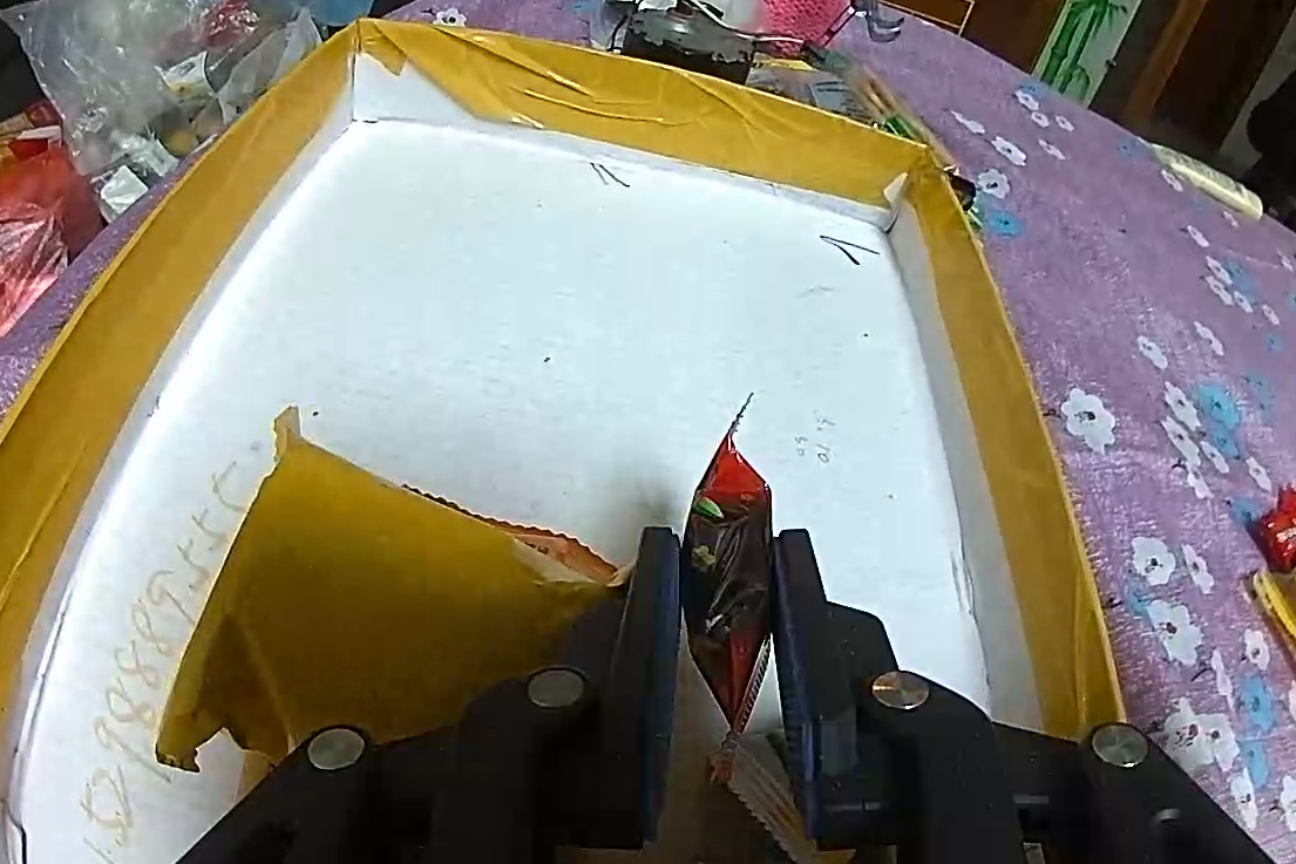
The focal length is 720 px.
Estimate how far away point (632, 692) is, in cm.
8.0
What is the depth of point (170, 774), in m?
0.092
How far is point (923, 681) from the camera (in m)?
0.079
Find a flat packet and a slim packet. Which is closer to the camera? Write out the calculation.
Flat packet: at (354, 607), depth ~ 8.8 cm
Slim packet: at (726, 572), depth ~ 11.0 cm
Depths: 8.8 < 11.0
Answer: flat packet
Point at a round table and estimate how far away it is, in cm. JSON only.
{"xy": [1199, 303], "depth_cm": 37.5}
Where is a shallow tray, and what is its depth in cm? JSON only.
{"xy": [977, 303], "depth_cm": 21.5}
